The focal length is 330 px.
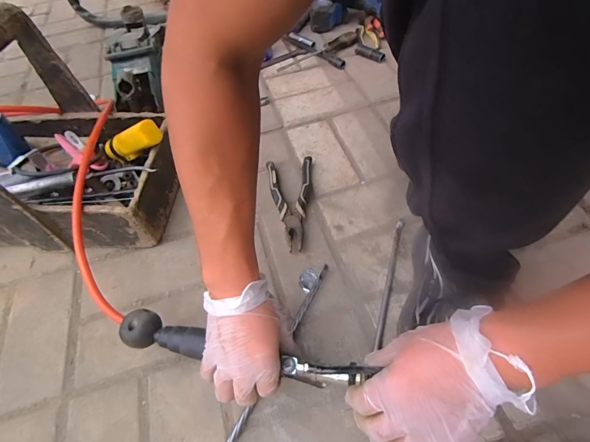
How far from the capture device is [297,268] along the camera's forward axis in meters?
0.504

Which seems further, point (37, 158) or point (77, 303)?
point (37, 158)

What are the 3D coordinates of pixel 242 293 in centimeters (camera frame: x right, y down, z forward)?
(-5.1, 7.1, 32.4)

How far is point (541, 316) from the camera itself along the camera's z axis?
0.233 meters

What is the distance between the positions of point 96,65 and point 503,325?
1.056 metres

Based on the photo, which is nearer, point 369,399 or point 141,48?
point 369,399

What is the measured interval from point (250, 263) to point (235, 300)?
3.9cm

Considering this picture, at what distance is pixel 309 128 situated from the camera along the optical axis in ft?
2.249

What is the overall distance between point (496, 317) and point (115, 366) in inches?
17.82

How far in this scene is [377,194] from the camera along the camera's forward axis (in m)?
0.569

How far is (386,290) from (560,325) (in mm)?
249

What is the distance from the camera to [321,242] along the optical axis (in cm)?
52.5

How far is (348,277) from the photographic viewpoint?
49.0 centimetres

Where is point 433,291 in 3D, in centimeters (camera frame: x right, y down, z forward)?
(17.0, 8.6, 40.6)

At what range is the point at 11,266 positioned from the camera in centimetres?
54.4

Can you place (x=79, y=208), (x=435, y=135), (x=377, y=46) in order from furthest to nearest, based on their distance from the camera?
(x=377, y=46), (x=79, y=208), (x=435, y=135)

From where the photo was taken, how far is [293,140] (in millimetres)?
668

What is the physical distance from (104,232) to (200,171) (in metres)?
0.313

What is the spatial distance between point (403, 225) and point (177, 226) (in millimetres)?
373

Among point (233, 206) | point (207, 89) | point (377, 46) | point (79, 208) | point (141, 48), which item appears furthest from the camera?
point (377, 46)

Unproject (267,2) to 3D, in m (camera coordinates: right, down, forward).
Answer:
(-0.018, -0.140, 0.213)

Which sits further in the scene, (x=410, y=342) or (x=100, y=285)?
(x=100, y=285)

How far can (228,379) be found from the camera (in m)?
0.335
